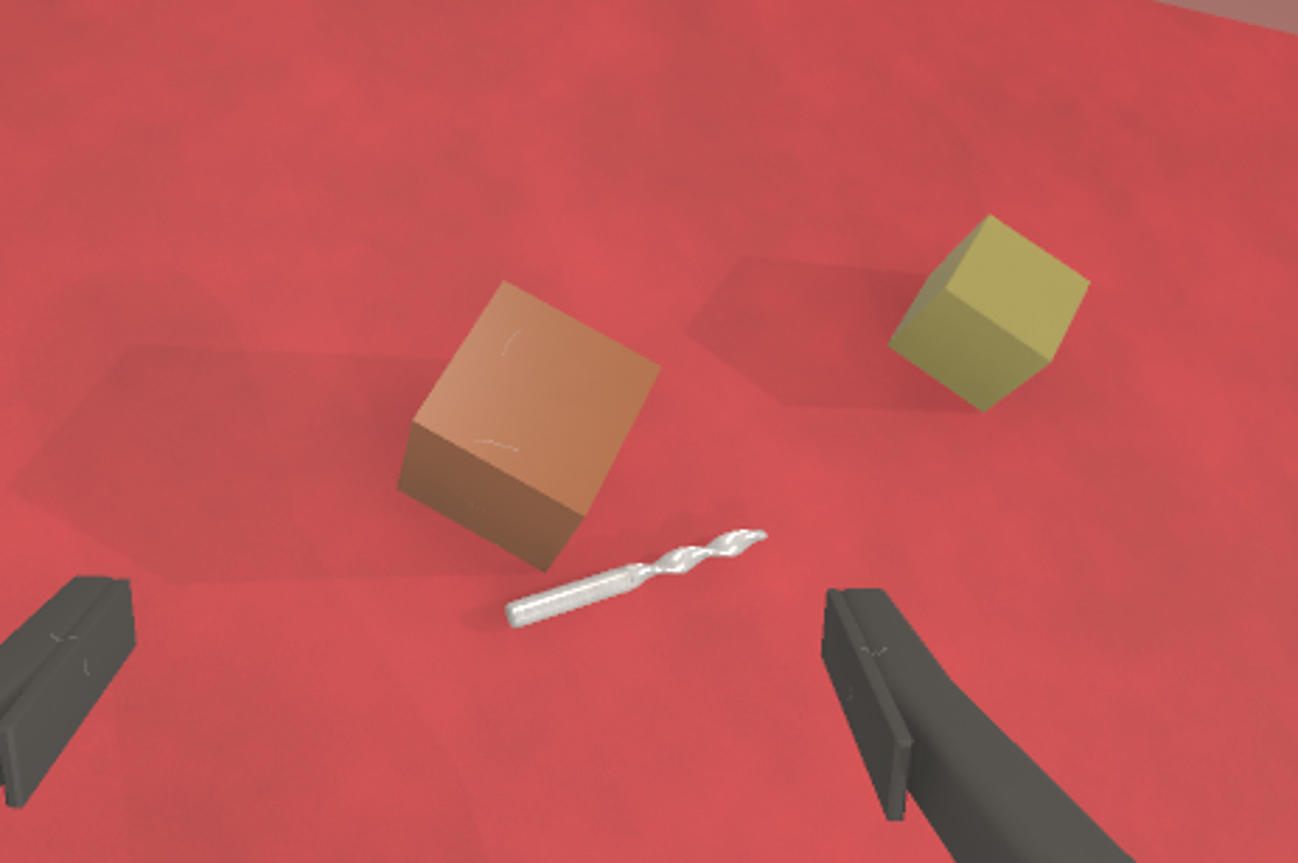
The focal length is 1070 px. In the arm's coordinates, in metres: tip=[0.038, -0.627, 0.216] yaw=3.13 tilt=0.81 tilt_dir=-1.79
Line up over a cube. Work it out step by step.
Cube: pixel (525, 427)
Going straight down, the gripper lands at: (394, 759)
Error right in the picture ≈ 0.021 m
Error up in the picture ≈ 0.066 m
Picture right, in the arm's axes = (cos(yaw), sin(yaw)) = (cos(3.13), sin(3.13)) = (-1.000, 0.012)
Picture up, in the arm's axes = (-sin(yaw), cos(yaw)) = (-0.012, -1.000)
Move = error right × picture right + error up × picture up = 0.021 × (-1.000, 0.012) + 0.066 × (-0.012, -1.000) = (-0.022, -0.066) m
Target = tip + move = (0.038, -0.627) + (-0.022, -0.066) = (0.016, -0.693) m
Distance to move = √((-0.022)² + (-0.066)²) = 0.070 m
Lined up to begin with (within 0.02 m)? 0.070 ≥ 0.02, so no
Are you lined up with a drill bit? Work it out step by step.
Drill bit: pixel (623, 578)
Going straight down, the gripper lands at: (394, 759)
Error right in the picture ≈ 0.053 m
Error up in the picture ≈ 0.045 m
Picture right, in the arm's axes = (cos(yaw), sin(yaw)) = (cos(3.13), sin(3.13)) = (-1.000, 0.012)
Picture up, in the arm's axes = (-sin(yaw), cos(yaw)) = (-0.012, -1.000)
Move = error right × picture right + error up × picture up = 0.053 × (-1.000, 0.012) + 0.045 × (-0.012, -1.000) = (-0.054, -0.044) m
Target = tip + move = (0.038, -0.627) + (-0.054, -0.044) = (-0.016, -0.671) m
Distance to move = √((-0.054)² + (-0.044)²) = 0.070 m
Lined up (within 0.02 m)? 0.070 ≥ 0.02, so no
